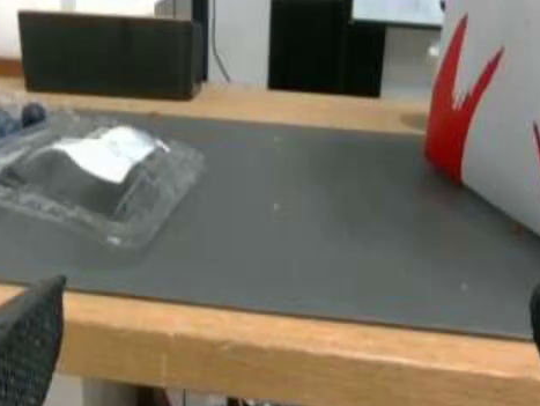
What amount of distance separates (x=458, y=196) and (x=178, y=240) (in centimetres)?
22.6

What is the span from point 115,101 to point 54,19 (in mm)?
115

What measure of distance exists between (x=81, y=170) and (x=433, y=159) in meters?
0.306

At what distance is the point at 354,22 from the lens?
2593mm

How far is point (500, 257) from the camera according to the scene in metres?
0.326

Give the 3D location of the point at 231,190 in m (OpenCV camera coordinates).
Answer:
(-0.029, -0.006, 0.414)

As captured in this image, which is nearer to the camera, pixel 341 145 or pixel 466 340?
pixel 466 340

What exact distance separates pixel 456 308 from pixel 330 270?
6.5cm

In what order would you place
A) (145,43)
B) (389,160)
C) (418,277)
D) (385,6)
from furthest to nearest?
(385,6) → (145,43) → (389,160) → (418,277)

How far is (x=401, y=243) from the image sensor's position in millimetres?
337

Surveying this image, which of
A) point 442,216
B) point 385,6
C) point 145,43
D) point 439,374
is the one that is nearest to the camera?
point 439,374

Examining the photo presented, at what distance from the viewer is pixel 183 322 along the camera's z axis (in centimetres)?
24.0

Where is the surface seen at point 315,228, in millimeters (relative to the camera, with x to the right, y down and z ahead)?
(27, 13, 350)

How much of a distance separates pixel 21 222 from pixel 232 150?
0.724 feet

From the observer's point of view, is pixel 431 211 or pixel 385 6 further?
pixel 385 6

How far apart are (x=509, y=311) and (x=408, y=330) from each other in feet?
0.174

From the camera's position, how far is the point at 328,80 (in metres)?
2.844

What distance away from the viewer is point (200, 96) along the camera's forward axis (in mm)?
798

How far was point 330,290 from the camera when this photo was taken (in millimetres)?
273

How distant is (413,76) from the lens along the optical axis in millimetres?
2884

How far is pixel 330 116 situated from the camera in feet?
2.371

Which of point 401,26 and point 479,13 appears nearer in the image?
point 479,13

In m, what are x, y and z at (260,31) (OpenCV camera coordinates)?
(-0.053, -0.628, 2.847)
